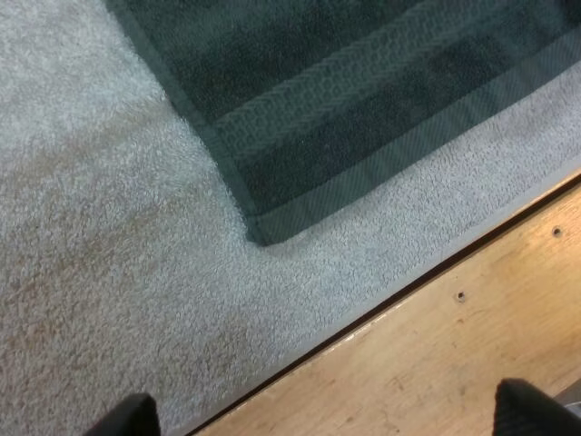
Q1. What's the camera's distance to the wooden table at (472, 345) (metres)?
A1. 0.327 m

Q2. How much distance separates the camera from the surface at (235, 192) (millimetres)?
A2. 292 mm

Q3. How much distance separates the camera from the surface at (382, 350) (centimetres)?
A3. 31.7 cm

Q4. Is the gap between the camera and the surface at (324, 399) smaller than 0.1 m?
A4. Nope

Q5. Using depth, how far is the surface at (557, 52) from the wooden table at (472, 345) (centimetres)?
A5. 17.7 cm

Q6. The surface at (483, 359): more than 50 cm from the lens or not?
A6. Nope

